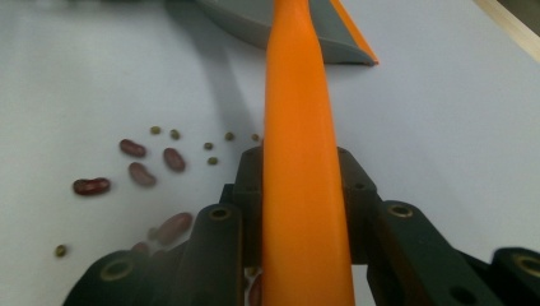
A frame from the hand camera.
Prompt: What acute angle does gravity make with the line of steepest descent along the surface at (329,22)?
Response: 83 degrees

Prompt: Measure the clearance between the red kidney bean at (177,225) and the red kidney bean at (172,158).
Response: 2.4 cm

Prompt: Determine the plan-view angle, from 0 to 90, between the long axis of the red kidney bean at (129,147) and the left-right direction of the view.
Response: 24 degrees

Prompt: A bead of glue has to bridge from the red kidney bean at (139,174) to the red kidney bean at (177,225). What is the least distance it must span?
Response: 2.0 cm

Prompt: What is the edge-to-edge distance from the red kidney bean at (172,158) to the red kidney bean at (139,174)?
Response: 1.0 cm

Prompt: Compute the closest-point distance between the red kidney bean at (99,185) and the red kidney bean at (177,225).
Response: 3.3 cm

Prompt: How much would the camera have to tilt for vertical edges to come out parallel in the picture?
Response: 56 degrees

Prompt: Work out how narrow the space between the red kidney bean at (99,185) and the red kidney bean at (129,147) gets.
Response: 1.6 cm

